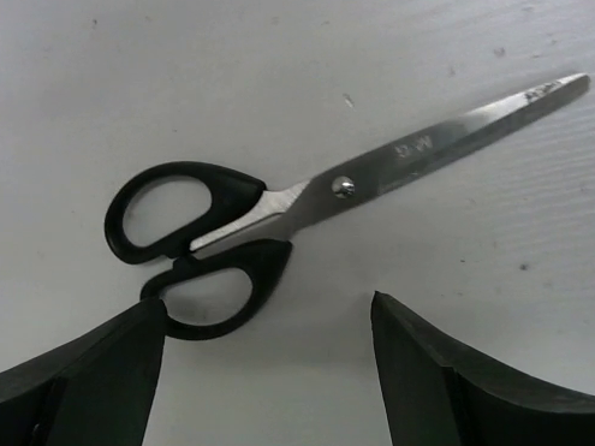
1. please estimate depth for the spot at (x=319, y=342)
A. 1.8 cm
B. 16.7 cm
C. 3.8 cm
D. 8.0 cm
B.
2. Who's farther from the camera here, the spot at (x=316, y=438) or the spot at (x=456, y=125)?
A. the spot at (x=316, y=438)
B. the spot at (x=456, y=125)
A.
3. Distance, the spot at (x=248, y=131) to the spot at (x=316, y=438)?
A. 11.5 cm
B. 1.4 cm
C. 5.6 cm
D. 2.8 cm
A.
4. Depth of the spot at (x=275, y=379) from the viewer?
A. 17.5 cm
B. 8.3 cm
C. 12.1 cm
A.
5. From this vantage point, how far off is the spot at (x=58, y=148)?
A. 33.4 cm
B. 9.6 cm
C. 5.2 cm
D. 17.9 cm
D.
